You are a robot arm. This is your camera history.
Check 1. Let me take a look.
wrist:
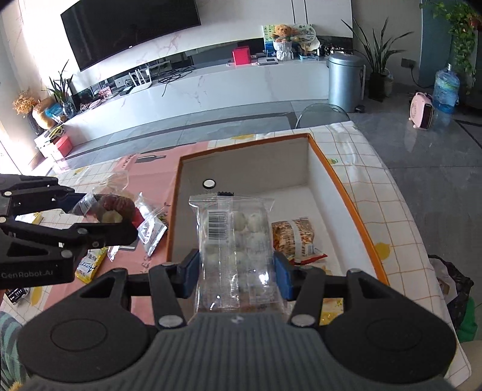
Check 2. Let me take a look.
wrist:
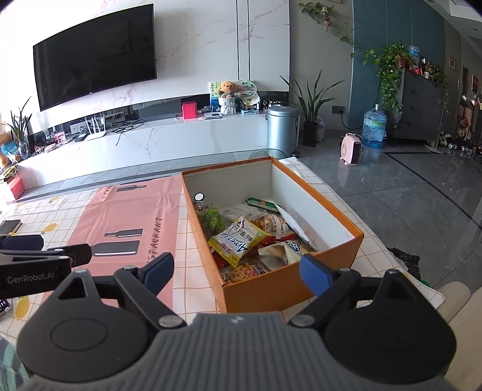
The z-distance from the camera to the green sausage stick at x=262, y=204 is 512mm.
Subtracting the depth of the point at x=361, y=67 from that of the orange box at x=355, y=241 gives -1546mm.
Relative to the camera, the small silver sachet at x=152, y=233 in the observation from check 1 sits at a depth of 371mm.
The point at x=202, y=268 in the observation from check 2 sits 388mm from the camera.
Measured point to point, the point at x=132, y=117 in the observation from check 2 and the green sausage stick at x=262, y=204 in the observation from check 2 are 1803mm apart.
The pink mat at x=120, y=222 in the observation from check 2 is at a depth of 493mm.
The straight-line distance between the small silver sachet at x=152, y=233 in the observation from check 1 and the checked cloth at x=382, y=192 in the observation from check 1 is 432mm.
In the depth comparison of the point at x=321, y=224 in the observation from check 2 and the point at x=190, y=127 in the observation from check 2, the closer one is the point at x=321, y=224 in the observation from check 2.
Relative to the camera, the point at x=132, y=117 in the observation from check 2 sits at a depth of 1785mm.
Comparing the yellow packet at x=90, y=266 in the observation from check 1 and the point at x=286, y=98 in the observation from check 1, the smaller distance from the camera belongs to the yellow packet at x=90, y=266 in the observation from check 1.
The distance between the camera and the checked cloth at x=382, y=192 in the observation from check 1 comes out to 370mm.
